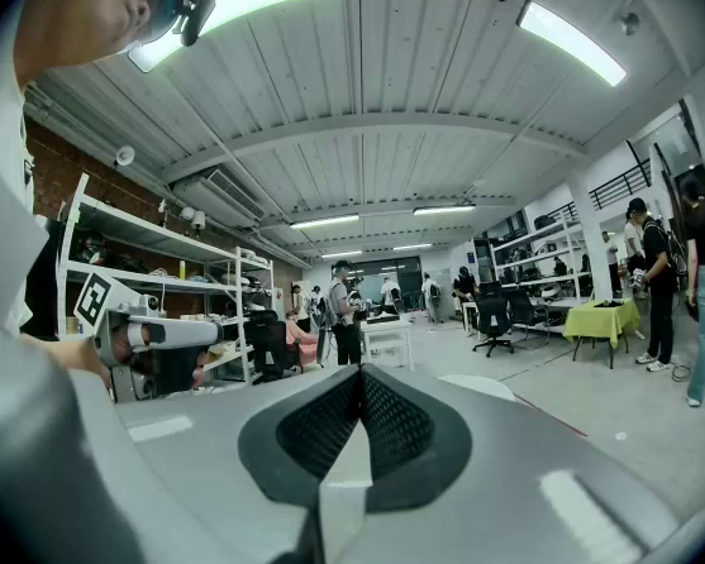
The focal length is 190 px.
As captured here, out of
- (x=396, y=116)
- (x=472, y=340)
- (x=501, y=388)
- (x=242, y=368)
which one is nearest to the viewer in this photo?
(x=501, y=388)

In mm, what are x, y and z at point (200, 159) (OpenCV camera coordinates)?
(-1713, -1332, 1614)

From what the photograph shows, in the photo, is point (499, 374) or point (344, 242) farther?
point (344, 242)

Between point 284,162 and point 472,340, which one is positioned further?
point 472,340

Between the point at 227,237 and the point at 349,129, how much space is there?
289.1cm

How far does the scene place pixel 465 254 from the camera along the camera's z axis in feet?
18.757

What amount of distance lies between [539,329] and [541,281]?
35.22 inches

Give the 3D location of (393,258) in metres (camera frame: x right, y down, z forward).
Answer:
(1.261, -0.731, 5.873)

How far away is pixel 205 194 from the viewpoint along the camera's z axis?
6.773ft

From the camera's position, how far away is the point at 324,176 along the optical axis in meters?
2.611

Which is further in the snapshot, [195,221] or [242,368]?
[242,368]

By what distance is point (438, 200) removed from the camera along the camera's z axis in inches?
135.87

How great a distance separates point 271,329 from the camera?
2142 millimetres

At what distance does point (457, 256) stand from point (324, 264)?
170.05 inches

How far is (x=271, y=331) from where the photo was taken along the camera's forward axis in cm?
214.3

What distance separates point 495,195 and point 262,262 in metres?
4.872

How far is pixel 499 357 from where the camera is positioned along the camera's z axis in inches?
92.45

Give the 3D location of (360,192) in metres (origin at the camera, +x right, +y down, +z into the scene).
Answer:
(0.121, -1.553, 3.151)

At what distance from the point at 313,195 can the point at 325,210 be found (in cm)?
53.7

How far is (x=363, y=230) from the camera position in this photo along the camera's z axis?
493.1 cm

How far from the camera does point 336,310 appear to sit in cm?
239.6

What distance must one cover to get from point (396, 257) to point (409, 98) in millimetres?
4703

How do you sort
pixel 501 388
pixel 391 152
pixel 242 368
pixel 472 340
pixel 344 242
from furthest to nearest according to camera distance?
pixel 344 242, pixel 472 340, pixel 242 368, pixel 391 152, pixel 501 388
